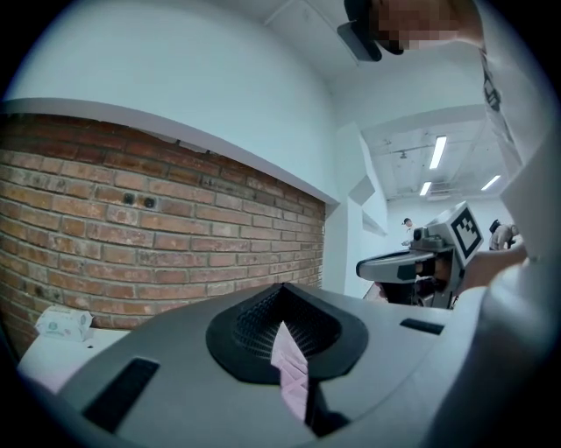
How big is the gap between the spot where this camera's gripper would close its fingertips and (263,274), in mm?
533

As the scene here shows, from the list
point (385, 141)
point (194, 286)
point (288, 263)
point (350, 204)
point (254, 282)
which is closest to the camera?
point (194, 286)

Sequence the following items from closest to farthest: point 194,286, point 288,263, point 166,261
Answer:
point 166,261, point 194,286, point 288,263

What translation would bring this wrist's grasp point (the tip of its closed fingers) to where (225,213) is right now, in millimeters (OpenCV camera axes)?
(-223, -83, 387)

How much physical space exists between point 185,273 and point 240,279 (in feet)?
0.725

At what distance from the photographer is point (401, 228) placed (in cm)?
376.4

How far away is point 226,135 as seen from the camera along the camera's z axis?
0.366 m

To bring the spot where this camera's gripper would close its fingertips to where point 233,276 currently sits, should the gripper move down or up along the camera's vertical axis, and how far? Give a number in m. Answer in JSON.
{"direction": "down", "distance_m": 0.175}

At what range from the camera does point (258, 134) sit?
1.485 feet

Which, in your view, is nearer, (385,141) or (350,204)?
(350,204)

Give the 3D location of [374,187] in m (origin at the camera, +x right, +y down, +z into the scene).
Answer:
(0.812, -0.291, 0.968)

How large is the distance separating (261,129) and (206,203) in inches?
14.46

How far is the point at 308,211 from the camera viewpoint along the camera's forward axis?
2.872 ft

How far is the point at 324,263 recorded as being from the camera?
3.226 feet

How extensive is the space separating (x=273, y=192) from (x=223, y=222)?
0.302m

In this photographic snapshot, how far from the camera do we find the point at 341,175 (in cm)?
96.0

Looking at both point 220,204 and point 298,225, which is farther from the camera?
point 298,225

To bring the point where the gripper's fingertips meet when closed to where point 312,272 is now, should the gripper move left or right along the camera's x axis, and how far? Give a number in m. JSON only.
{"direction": "right", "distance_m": 0.218}

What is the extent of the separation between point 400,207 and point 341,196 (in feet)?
16.206

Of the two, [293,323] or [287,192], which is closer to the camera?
[293,323]

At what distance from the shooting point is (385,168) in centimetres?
266.7

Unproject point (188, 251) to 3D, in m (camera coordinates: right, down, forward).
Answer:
(-0.316, 0.104, 0.392)

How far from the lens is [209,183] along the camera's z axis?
1.499 ft

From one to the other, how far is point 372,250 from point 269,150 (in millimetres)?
2845

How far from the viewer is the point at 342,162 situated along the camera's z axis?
0.962 m

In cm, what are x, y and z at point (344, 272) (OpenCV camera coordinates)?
(46.5, 37.3, 86.6)

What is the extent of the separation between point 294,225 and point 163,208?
63.5 centimetres
